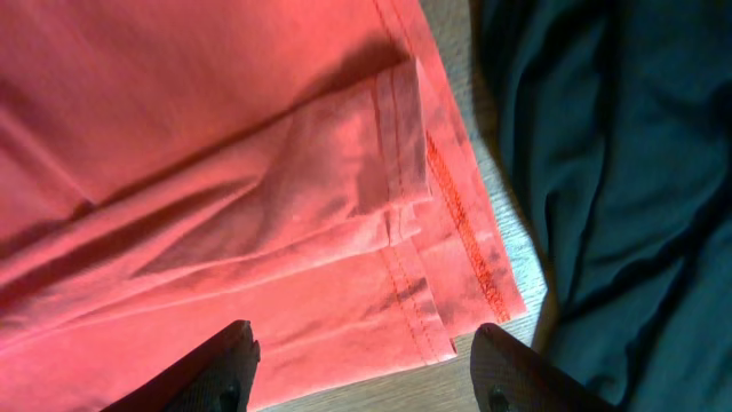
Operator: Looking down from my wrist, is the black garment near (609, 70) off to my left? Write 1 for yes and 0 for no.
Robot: 0
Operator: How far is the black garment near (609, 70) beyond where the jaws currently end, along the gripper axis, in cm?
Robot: Approximately 6.3 cm.
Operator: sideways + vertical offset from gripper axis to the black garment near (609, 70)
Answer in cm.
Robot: 8.4 cm to the right; 6.1 cm up.
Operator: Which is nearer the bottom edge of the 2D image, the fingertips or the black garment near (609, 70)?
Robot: The fingertips.
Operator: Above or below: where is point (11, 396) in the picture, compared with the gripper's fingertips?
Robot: Below.
